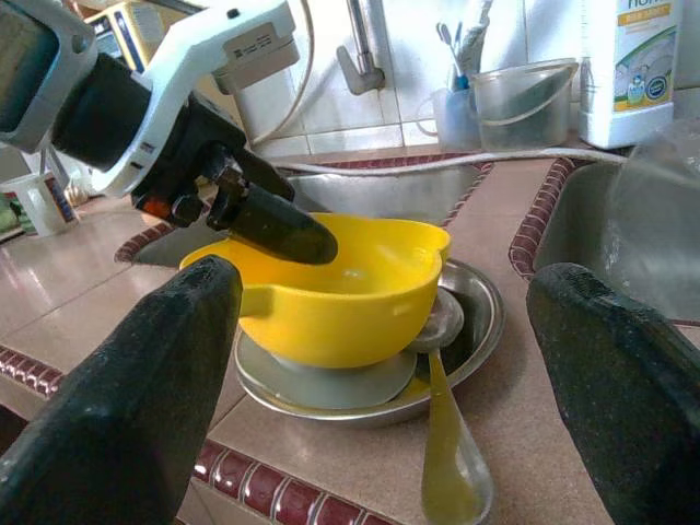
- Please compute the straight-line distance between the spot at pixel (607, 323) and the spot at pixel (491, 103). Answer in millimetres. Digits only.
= 467
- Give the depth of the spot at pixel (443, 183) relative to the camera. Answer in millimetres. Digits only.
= 565
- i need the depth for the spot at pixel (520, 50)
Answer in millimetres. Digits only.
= 537
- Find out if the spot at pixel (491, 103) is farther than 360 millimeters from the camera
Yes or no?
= Yes
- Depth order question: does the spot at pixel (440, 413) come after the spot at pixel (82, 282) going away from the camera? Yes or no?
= No
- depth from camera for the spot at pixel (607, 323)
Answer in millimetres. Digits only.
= 71
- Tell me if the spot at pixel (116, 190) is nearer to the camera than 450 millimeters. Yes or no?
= Yes
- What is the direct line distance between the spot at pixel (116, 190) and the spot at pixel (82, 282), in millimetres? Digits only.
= 333
